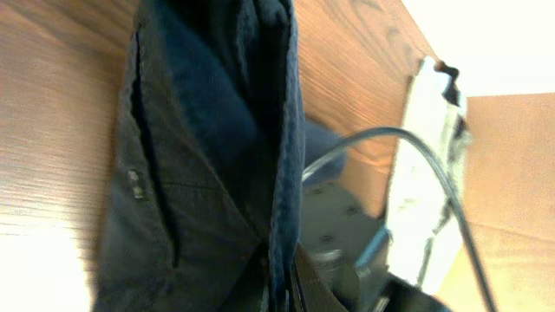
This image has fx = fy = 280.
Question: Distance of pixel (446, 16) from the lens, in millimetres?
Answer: 584 millimetres

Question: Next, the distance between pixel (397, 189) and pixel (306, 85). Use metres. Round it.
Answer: 0.36 metres

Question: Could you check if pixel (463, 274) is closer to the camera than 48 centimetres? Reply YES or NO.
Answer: NO

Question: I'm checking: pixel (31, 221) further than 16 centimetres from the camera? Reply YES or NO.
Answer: YES

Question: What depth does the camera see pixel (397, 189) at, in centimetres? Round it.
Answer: 62 centimetres

